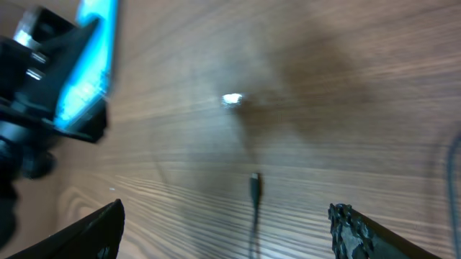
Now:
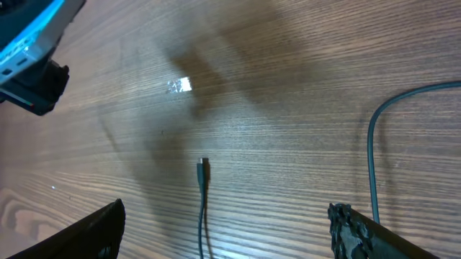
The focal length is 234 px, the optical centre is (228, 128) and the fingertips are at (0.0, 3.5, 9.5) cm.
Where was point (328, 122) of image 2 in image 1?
[396, 145]
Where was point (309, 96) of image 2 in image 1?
[372, 117]
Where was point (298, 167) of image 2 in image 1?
[360, 190]
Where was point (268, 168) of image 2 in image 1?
[325, 188]
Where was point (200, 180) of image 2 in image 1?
[253, 194]
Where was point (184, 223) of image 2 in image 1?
[234, 235]
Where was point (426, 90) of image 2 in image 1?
out of view
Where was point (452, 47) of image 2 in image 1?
out of view
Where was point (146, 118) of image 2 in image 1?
[200, 131]
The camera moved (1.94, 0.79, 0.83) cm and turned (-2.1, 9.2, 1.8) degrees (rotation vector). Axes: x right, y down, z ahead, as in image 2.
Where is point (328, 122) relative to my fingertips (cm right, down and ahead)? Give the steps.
In image 1: (396, 145)
Lens distortion: small
With the camera's turn undone = (396, 145) rotated by (2.1, -9.2, -1.8) degrees = (345, 131)
Shift in x = 345 - 328 = 17 px
Pixels from centre = 345 - 228 = 117 px
Depth = (focal length × move right - pixels from centre × move ahead) / shift = (234 × 1.94 - 117 × 0.83) / 17 = (453.96 - 97.11) / 17 = 356.85 / 17 = 21.0 cm
Right of the camera = (x - centre x) × depth / focal length = (328 - 228) × 21.0 / 234 = 9.0 cm
Down from the camera = (y - centre y) × depth / focal length = (122 - 128) × 21.0 / 234 = -0.5 cm
Offset = (right, down, depth) - fingertips = (9.0, -0.5, 21.0) - (0.0, 3.5, 9.5) = (9.0, -4.0, 11.5) cm
Between the fingers? no
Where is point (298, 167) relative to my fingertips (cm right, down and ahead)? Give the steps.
In image 1: (360, 190)
Lens distortion: small, but the parallax is too slight for a reliable depth
Depth ≈ 22.1 cm
Right of the camera = (x - centre x) × depth / focal length = (298 - 228) × 22.1 / 234 = 6.6 cm
Down from the camera = (y - centre y) × depth / focal length = (167 - 128) × 22.1 / 234 = 3.7 cm
Offset = (right, down, depth) - fingertips = (6.6, 3.7, 22.1) - (0.0, 3.5, 9.5) = (6.6, 0.2, 12.6) cm
Between the fingers? no
